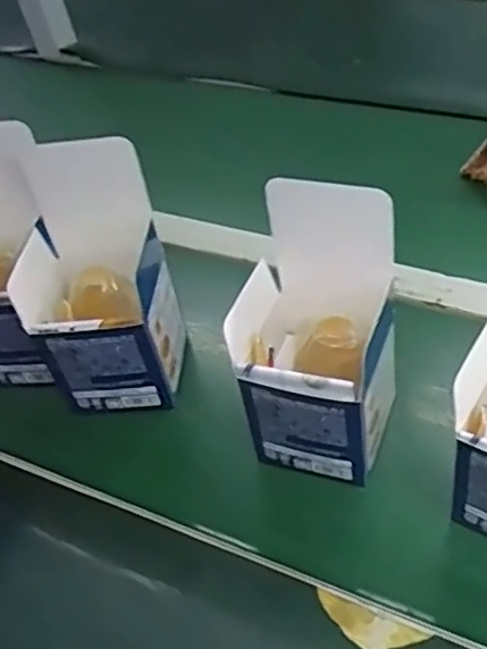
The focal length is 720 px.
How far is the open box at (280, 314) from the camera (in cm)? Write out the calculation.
Edge pixels: (310, 180), (310, 474)
True span ≈ 19.4 cm
Span in pixels = 474 − 180 = 294 px
Depth = focal length × true span ÷ span in pixels = 720 × 19.4 ÷ 294 = 47.5 cm
